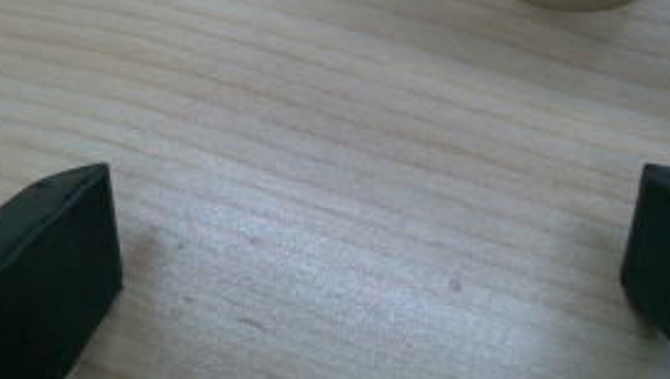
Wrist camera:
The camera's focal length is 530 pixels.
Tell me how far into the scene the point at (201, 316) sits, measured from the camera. That's 99 millimeters.
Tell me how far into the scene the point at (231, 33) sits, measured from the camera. That's 122 millimeters.
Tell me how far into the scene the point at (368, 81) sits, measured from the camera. That's 117 millimeters.
